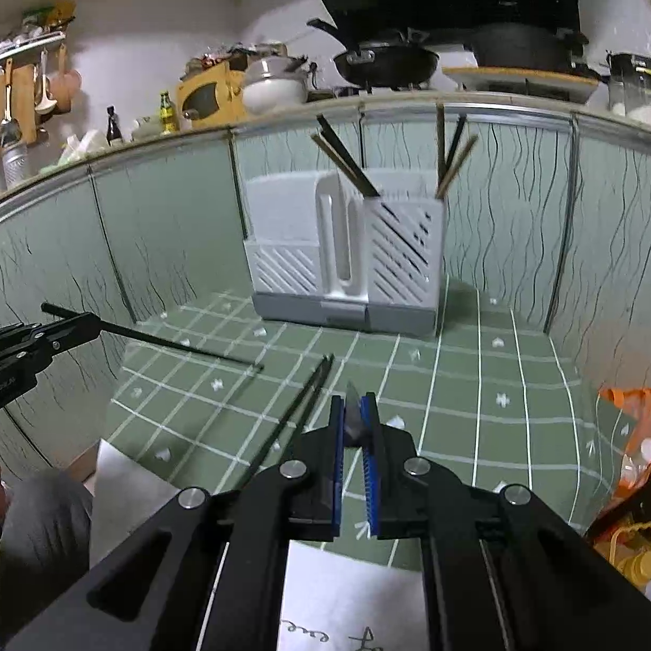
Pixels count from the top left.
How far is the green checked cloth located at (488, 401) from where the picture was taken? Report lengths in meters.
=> 0.287 meters
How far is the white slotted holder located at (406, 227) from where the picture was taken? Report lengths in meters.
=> 0.314 meters
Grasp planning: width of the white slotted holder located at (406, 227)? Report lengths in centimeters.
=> 7.9 centimeters
